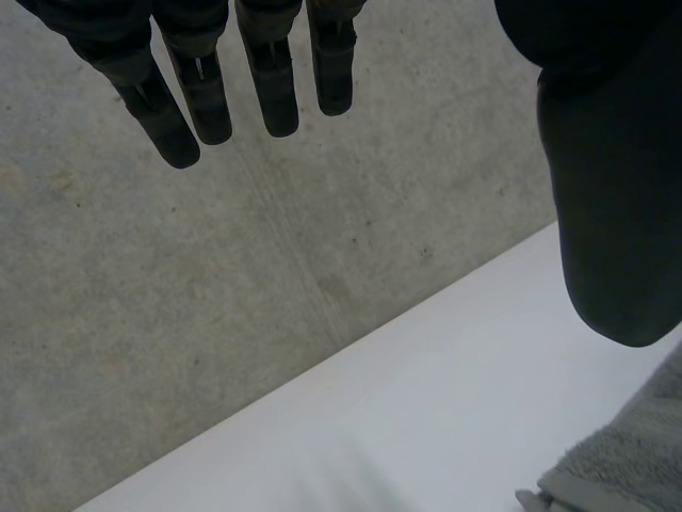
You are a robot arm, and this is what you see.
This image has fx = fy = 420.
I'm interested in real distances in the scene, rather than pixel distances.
The distance separating the spot at pixel <403, 271> and the spot at pixel <438, 26> is roughly 45 cm.
Seen from the camera, the spot at pixel <505, 95> lies further off than the spot at pixel <192, 294> by about 18 cm.
The camera's distance to the spot at pixel <438, 26> comes out to 75 cm.
Straight-line distance, the spot at pixel <81, 125> to the spot at pixel <505, 95>: 73 cm.
